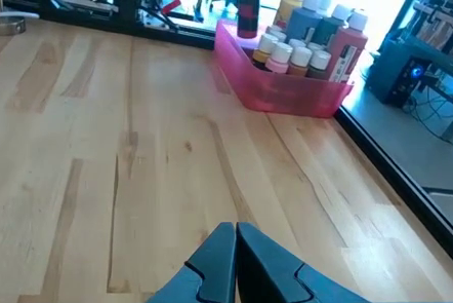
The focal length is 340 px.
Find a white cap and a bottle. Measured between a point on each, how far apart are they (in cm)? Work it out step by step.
White cap: pixel (301, 54), depth ≈ 49.4 cm
Bottle: pixel (277, 65), depth ≈ 49.6 cm
Difference in the image plane ≈ 3.9 cm
Depth difference = 49.6 − 49.4 = 0.2 cm
Distance = √(difference in the image plane² + depth difference²) = √(3.9² + 0.2²) = 3.9 cm
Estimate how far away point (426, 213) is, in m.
0.401
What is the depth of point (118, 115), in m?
0.428
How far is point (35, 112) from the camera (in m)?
0.391
